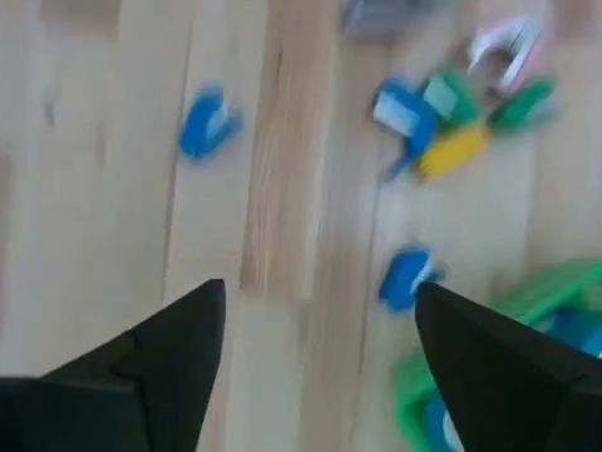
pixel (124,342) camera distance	7.0 cm
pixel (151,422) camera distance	6.0 cm
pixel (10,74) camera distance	23.1 cm
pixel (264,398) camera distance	24.3 cm
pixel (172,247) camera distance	23.9 cm
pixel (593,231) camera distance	26.3 cm
